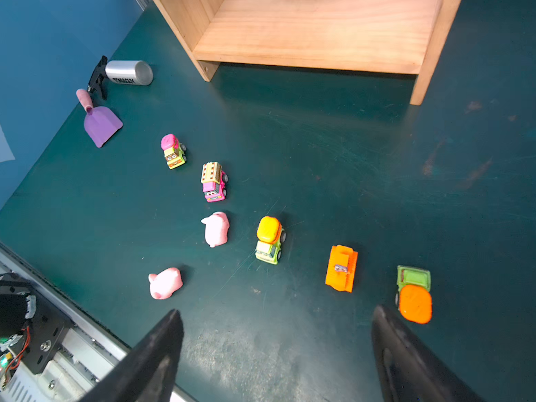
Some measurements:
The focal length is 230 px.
Turned a quarter turn counterclockwise, would the orange-green vehicle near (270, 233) sit above the pink pig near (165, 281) in the picture? yes
If the arm swaps the places of the pink pig and the orange-green vehicle, which way does the orange-green vehicle travel in the image, right or left? left
